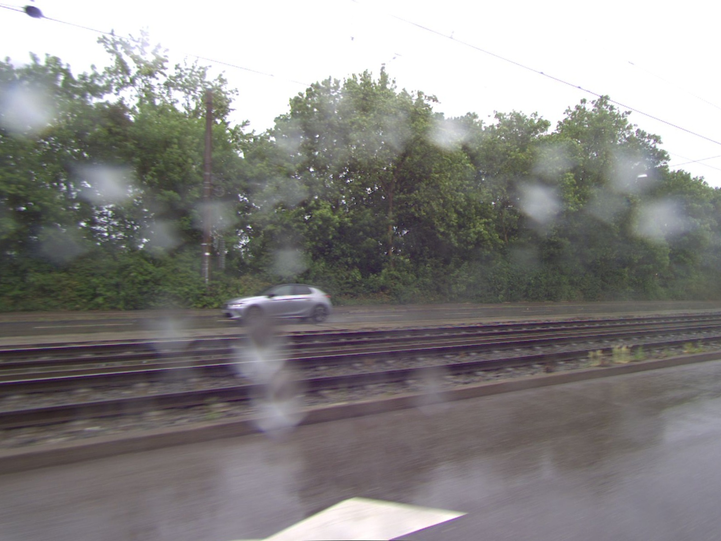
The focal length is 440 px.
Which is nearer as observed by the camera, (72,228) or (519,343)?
(519,343)

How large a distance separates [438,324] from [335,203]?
21.8 m

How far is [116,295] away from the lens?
21374 millimetres

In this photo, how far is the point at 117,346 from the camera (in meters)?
8.59

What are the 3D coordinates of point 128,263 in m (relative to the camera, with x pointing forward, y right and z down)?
(21.78, -11.41, -0.35)

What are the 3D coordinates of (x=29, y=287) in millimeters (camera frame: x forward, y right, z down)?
(19620, -14616, 720)

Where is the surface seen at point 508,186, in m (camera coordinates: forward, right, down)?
(40.09, 13.39, -7.28)

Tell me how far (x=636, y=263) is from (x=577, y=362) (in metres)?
45.9

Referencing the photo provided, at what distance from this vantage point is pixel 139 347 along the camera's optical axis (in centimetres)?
867

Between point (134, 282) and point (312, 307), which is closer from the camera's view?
point (312, 307)

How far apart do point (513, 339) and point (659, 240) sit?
5194 centimetres

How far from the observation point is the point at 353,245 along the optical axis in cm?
2935

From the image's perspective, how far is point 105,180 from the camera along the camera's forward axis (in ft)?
74.2

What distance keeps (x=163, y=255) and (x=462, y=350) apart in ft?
64.7

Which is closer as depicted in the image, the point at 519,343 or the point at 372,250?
the point at 519,343

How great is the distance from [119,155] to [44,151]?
8.18 metres

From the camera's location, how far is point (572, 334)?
11.0m

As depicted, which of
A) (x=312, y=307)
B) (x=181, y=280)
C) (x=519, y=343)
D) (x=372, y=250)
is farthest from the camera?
(x=372, y=250)

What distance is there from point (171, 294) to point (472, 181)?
24.9 m

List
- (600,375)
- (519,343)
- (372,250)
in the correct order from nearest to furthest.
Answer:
(600,375)
(519,343)
(372,250)

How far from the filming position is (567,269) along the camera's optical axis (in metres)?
41.2

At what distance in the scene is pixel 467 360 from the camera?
23.2ft

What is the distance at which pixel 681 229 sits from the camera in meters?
53.2
